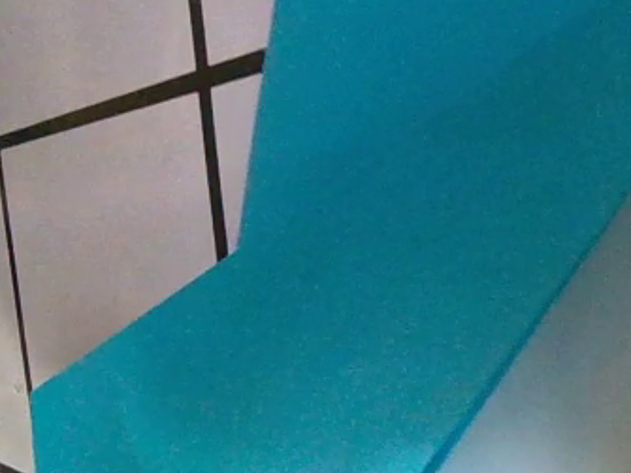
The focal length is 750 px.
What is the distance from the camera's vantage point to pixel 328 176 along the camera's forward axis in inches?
4.36

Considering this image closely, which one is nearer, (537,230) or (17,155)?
(537,230)

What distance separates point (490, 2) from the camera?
0.304 feet

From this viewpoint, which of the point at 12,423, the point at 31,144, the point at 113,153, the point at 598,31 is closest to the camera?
the point at 598,31

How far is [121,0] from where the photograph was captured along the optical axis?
0.158 m

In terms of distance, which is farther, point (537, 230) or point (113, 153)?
point (113, 153)

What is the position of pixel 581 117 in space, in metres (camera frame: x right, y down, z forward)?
(0.030, -0.013, 0.082)

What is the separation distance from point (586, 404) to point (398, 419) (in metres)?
0.024

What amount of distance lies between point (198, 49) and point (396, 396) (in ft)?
0.260

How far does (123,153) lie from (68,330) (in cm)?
5.6

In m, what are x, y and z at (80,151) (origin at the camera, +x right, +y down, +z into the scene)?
(-0.055, -0.020, 0.178)

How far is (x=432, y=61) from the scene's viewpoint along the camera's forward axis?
9.9 cm

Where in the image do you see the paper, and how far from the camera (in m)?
(462, 223), 0.090 m

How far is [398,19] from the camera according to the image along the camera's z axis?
0.336ft

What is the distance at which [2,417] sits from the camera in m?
0.234

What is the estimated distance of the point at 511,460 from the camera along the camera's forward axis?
0.327 feet

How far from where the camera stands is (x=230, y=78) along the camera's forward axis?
0.135m

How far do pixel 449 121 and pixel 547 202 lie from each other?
17 millimetres
